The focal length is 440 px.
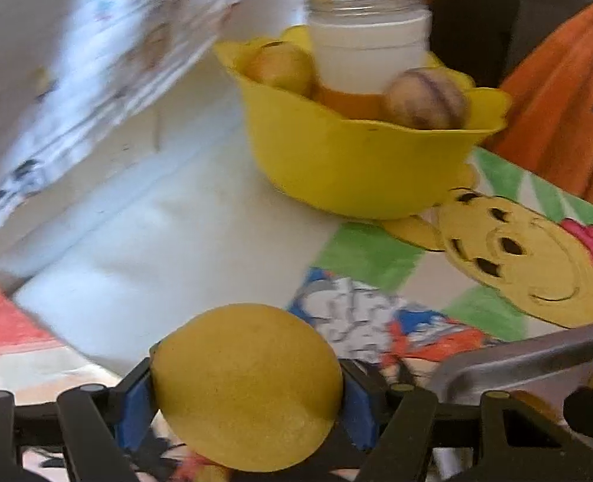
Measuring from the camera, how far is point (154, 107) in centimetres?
28.8

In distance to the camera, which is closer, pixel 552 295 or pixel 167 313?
pixel 167 313

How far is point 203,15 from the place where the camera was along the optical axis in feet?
0.845

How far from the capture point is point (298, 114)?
245mm

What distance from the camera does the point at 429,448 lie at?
0.075 meters

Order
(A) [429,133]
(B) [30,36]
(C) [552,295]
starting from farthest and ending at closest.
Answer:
(C) [552,295] > (A) [429,133] > (B) [30,36]

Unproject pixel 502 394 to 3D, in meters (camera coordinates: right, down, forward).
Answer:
(0.051, 0.036, 0.094)

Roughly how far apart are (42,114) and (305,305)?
176 mm

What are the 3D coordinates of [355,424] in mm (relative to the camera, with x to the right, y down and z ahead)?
(17, 50, 113)

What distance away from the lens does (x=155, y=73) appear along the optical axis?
0.782ft

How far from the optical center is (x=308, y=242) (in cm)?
29.2

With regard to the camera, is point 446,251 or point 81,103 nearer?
point 81,103

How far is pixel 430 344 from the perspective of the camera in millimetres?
237

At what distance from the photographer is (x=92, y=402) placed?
8.4 cm

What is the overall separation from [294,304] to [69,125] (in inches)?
6.18

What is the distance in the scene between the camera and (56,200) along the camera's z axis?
230 mm

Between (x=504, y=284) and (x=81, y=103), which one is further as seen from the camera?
(x=504, y=284)

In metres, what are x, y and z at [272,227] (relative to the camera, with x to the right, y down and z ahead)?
(-0.016, -0.009, 0.299)

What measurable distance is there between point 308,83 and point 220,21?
0.255 feet

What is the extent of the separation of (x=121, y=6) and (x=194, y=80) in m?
0.128

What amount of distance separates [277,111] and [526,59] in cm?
47.7

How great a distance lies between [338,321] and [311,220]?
0.091 metres

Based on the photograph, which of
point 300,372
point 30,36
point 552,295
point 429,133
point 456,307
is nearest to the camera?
point 300,372
